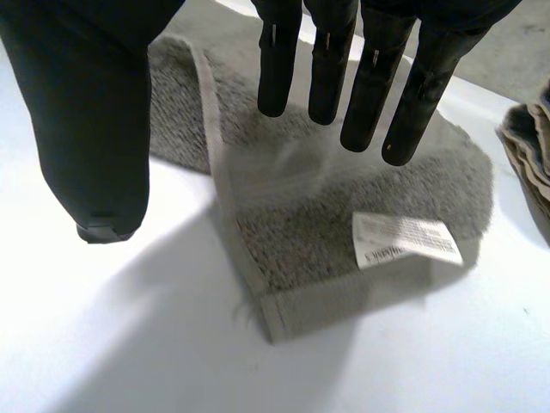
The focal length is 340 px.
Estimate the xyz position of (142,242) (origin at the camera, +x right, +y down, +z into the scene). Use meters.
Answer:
(-0.058, 0.017, 0.150)

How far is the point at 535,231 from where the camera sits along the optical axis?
0.819ft

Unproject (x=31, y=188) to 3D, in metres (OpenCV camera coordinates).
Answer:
(-0.113, -0.007, 0.158)

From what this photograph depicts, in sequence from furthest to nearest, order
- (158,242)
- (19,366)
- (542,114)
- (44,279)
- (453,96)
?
(453,96) > (542,114) > (158,242) > (44,279) > (19,366)

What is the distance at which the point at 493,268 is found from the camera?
20.3 centimetres

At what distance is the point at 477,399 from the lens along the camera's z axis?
0.14 metres

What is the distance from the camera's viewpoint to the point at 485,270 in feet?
0.65

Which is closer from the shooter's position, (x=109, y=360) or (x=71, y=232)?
(x=109, y=360)

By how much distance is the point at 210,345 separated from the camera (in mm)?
124

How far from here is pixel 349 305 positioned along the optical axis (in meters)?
0.15

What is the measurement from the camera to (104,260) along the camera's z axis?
0.14 meters

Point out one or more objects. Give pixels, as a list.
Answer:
- white label (404, 240)

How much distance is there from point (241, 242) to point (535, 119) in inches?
13.86

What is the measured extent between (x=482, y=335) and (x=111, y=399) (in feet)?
0.53

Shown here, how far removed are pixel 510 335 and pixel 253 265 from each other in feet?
0.44

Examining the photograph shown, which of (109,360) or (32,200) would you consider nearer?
(109,360)

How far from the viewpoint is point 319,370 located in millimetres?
127
